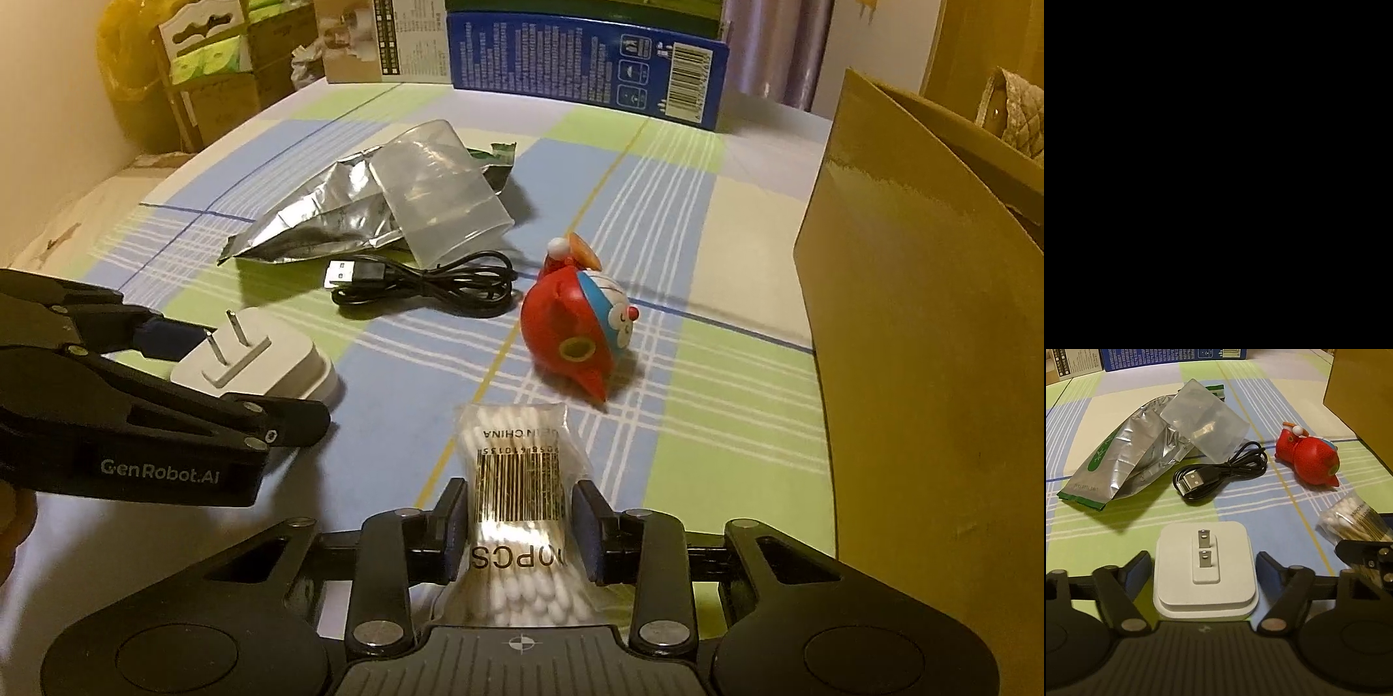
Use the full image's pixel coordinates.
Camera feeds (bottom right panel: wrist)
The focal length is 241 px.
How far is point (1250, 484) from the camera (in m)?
0.21
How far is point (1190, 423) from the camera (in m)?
0.21
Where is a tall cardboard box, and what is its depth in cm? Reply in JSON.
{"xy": [1387, 400], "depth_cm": 19.8}
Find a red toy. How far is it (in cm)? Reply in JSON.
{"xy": [1310, 456], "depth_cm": 18.9}
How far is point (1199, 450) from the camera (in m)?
0.24
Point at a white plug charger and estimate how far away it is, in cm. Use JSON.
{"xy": [1175, 567], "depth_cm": 12.8}
